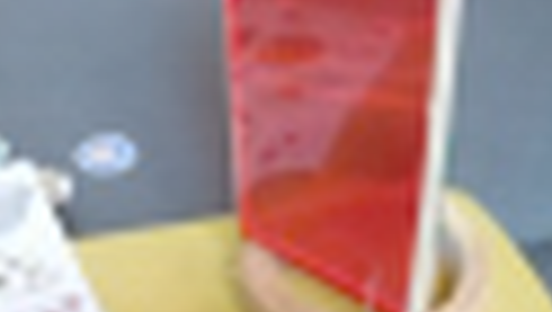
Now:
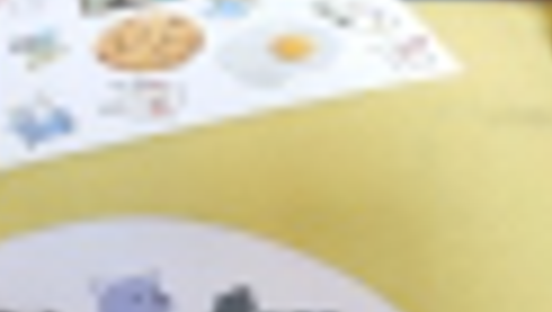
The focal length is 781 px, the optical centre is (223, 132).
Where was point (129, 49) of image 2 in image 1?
out of view
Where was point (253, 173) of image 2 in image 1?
out of view
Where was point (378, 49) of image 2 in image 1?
out of view
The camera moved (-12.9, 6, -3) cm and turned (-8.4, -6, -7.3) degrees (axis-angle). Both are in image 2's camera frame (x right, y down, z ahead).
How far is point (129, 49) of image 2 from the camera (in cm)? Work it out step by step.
In image 1: out of view, so can't triangulate
Depth by eye ≈ 36.8 cm
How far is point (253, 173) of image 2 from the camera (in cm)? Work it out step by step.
In image 1: out of view, so can't triangulate
Depth by eye ≈ 30.4 cm
